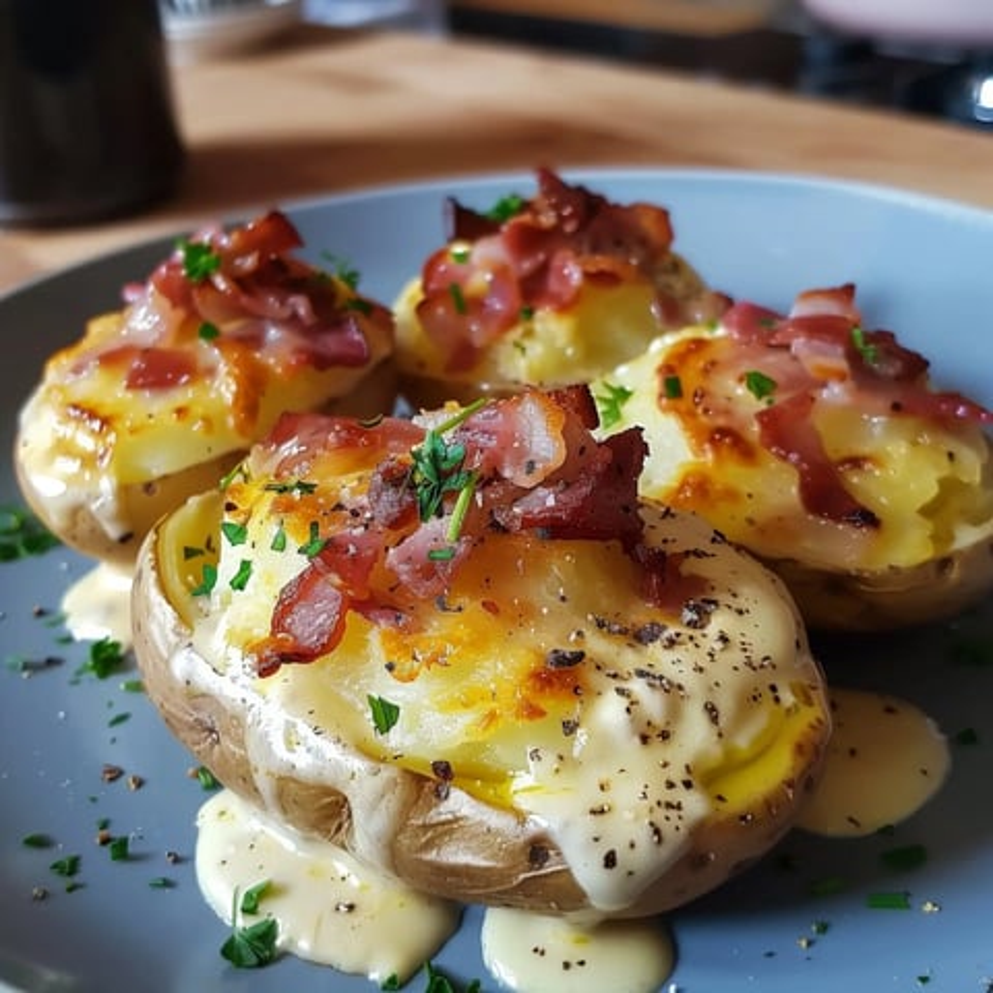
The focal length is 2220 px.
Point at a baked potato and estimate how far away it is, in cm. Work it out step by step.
Pixel: (480, 660)
Opposite edges: (145, 549), (816, 766)
Apparent span = √((816 − 145)² + (766 − 549)²) = 705 px
True span ≈ 10.0 cm
Depth = focal length × true span / apparent span = 2220 × 10.0 / 705 = 31.5 cm
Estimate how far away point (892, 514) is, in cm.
35.4
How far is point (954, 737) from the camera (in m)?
0.340
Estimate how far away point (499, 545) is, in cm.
31.8
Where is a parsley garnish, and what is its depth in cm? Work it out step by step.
Pixel: (439, 466)
Opposite edges: (423, 520), (478, 400)
Apparent span = √((478 − 423)² + (520 − 400)²) = 132 px
True span ≈ 1.9 cm
Depth = focal length × true span / apparent span = 2220 × 1.9 / 132 = 32.0 cm
